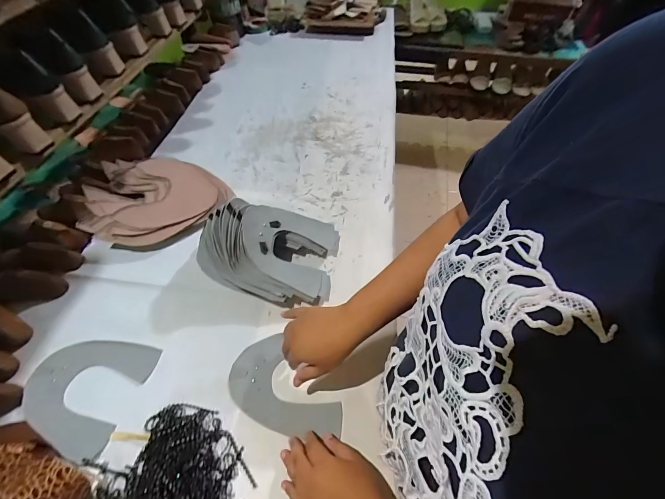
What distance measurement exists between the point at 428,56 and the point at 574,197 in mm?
1661

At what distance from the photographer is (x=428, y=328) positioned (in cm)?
23.1

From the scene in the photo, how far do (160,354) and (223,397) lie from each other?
0.409 feet

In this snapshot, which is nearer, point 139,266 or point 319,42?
point 139,266

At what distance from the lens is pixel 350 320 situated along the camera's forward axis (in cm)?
38.0

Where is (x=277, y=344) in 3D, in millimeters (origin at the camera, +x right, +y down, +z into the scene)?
(-84, 145, 479)

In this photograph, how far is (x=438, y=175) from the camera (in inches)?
72.16

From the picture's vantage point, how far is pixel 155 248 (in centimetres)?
58.2

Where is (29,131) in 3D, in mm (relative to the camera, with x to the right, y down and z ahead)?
(-552, -214, 571)

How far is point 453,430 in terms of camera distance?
0.625ft

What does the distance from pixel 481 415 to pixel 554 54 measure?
6.057 feet

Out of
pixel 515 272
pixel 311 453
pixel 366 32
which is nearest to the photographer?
pixel 515 272

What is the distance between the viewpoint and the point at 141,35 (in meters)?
0.839

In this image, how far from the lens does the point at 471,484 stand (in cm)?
17.0

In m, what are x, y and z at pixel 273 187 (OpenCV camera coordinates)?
(-0.130, -0.137, 0.693)

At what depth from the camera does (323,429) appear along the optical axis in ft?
1.358

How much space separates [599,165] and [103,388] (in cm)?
59.6

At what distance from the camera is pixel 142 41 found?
845mm

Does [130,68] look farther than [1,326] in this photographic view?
Yes

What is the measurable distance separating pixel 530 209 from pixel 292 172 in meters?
0.596

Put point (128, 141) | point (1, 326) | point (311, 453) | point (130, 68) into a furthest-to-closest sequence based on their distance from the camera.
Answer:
point (130, 68)
point (128, 141)
point (1, 326)
point (311, 453)

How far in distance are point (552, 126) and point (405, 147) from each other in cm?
188.0

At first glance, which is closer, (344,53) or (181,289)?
(181,289)
